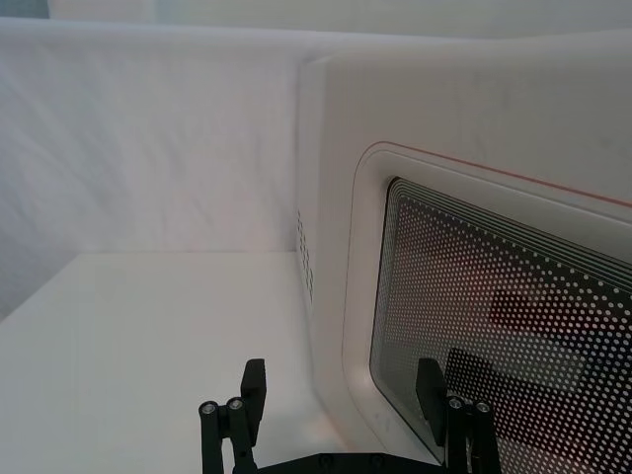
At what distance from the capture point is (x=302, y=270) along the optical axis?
0.491m

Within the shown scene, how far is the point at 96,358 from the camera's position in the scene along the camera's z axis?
0.353m

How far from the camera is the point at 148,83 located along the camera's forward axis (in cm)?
46.8

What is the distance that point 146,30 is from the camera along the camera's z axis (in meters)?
0.448

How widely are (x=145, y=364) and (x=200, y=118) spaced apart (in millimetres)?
300

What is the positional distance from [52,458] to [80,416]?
34 millimetres

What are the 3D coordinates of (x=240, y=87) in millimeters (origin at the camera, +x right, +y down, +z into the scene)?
(-98, -185, 482)

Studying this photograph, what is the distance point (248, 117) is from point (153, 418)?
13.98 inches

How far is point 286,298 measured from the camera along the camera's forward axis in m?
0.467

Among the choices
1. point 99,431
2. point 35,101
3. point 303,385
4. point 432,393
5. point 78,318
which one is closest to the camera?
point 432,393

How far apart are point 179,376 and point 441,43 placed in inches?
19.09

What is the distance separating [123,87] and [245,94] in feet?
0.472

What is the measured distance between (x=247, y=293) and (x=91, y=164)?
0.263 meters

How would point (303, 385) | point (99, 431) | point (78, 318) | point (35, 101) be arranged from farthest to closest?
point (35, 101) → point (78, 318) → point (303, 385) → point (99, 431)

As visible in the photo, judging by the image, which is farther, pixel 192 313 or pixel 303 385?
pixel 192 313

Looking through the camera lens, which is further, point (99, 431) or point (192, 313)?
point (192, 313)

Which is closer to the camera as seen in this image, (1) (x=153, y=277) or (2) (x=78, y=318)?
(2) (x=78, y=318)

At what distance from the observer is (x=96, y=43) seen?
1.461 ft

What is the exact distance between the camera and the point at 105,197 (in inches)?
20.37

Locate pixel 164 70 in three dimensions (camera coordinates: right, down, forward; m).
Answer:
(-0.185, -0.199, 0.464)

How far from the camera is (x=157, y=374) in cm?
34.3

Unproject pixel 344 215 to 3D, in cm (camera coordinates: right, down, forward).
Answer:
(1.4, -1.2, 23.2)

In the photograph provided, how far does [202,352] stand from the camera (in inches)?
14.70
